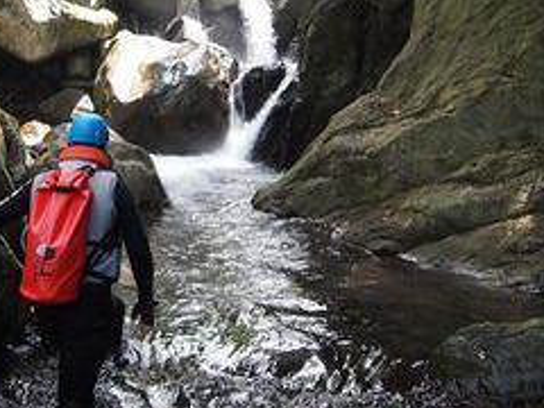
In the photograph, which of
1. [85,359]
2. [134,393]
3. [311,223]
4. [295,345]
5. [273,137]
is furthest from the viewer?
[273,137]

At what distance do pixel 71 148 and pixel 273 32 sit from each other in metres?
18.1

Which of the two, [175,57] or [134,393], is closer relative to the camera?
[134,393]

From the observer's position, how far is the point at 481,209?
9.19 metres

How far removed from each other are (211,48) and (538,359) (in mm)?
12809

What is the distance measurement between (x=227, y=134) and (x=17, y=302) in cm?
1163

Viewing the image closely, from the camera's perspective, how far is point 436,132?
9.98 metres

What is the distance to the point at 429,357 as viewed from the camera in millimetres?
6314

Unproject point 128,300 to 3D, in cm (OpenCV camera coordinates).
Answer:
(-157, 102, 747)

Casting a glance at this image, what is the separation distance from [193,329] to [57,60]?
12013 millimetres

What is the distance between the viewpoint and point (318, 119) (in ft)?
50.9

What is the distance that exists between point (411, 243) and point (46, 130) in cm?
758

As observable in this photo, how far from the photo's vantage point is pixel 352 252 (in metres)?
9.53

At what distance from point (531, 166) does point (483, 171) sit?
580mm

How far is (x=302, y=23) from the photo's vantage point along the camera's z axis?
18778 millimetres

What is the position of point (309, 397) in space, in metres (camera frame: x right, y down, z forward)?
(0.27, 1.48, 5.56)

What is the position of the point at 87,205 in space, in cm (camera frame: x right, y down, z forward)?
(-115, 0, 421)

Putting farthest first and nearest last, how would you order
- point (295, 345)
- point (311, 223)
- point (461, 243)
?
point (311, 223), point (461, 243), point (295, 345)

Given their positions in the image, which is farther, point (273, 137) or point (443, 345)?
point (273, 137)

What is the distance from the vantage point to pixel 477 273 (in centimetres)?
854

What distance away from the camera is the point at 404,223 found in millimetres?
9617

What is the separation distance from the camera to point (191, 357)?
6119 millimetres
